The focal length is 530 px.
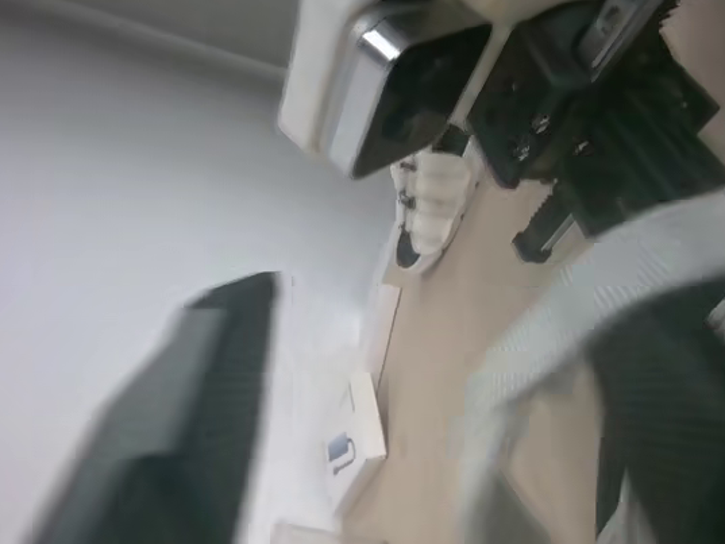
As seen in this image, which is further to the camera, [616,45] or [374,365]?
[374,365]

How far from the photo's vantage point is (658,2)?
12.1 cm

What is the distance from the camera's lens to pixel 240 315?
0.080 m

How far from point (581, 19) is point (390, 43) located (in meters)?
0.064

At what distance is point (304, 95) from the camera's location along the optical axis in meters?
0.133

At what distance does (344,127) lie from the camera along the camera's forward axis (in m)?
0.131

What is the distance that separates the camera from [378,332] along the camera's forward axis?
64.4 centimetres

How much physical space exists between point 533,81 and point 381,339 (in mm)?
518

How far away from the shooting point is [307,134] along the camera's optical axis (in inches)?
5.41

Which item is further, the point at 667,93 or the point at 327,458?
the point at 327,458

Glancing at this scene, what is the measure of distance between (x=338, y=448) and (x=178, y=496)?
0.586 metres

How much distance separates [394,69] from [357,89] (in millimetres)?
12

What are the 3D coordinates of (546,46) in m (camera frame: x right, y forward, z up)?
(0.048, 0.137, 0.059)

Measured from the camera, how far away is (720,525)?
63 mm

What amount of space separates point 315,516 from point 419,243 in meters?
0.351

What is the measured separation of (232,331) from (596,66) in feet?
0.377

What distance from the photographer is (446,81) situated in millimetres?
133

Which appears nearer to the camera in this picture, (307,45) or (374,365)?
(307,45)

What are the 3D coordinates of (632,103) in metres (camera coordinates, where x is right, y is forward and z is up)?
(0.072, 0.138, 0.045)

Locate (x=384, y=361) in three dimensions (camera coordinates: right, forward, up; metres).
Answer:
(0.026, 0.640, -0.106)

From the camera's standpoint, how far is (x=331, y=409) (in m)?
0.732
